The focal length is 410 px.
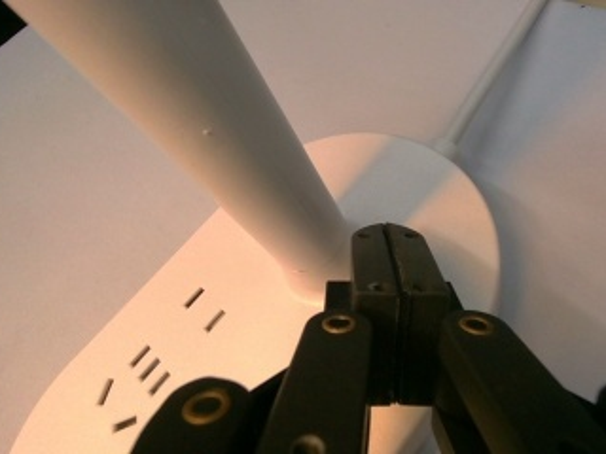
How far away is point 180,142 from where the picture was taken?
0.227ft

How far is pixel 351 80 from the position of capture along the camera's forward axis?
205 mm

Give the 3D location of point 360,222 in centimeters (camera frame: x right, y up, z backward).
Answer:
(1.8, 0.1, -12.9)

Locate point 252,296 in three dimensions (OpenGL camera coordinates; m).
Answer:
(-0.015, -0.021, -0.130)

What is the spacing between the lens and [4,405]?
0.617 ft

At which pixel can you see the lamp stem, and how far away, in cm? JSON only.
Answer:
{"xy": [216, 133], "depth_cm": 6.8}

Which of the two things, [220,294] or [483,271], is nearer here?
[483,271]

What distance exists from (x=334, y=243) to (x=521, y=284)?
78 mm

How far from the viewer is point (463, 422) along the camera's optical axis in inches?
2.50

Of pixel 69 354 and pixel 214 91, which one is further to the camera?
pixel 69 354

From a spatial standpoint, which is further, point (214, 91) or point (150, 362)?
point (150, 362)

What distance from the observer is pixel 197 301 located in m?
0.137

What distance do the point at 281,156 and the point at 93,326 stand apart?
0.153 metres

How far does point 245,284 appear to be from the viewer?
0.436ft

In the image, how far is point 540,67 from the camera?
0.166 metres

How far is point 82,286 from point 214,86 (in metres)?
0.176

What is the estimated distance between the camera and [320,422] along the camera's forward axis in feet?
0.161

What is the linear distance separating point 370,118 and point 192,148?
0.134 meters
